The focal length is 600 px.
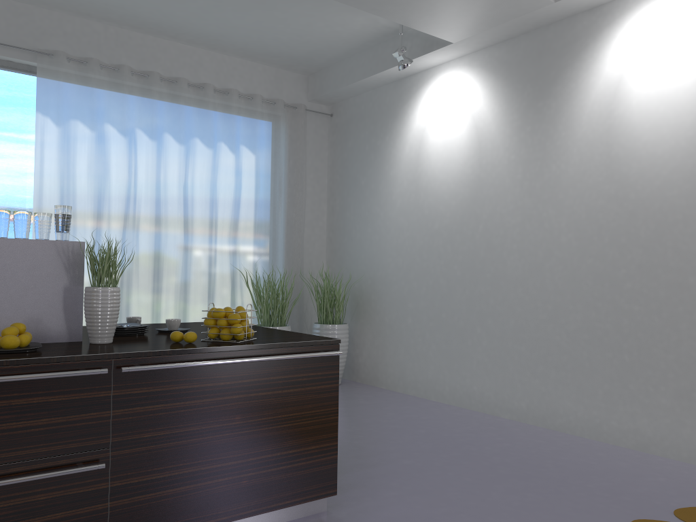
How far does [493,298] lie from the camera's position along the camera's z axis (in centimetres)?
517

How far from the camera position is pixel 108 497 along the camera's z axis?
2.31 metres

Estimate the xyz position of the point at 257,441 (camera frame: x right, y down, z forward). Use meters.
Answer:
(-0.40, 0.81, 2.70)

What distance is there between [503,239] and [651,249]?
49.2 inches

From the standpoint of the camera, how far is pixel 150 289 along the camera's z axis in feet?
19.1

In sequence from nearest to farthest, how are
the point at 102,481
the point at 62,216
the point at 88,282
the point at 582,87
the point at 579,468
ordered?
the point at 102,481 < the point at 62,216 < the point at 579,468 < the point at 582,87 < the point at 88,282

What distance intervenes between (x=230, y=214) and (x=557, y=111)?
3353 mm

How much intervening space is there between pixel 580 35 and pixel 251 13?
281cm

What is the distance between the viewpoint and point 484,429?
4668 millimetres

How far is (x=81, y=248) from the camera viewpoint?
2.70 metres

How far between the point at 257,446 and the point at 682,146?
331 cm

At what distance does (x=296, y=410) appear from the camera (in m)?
2.82

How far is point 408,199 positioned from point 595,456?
9.84 ft

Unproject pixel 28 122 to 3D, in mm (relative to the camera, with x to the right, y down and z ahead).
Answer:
(-2865, -1245, 5400)

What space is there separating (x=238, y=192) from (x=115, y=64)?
5.55ft

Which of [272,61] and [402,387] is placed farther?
[272,61]

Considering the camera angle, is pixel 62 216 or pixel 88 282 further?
pixel 88 282

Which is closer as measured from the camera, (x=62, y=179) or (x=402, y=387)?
(x=62, y=179)

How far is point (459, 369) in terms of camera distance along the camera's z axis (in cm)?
546

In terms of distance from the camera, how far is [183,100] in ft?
19.8

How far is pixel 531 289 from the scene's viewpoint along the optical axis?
487 centimetres

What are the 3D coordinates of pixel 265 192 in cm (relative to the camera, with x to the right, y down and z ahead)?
(-91, -75, 665)

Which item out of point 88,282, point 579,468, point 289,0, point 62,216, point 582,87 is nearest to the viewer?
point 62,216
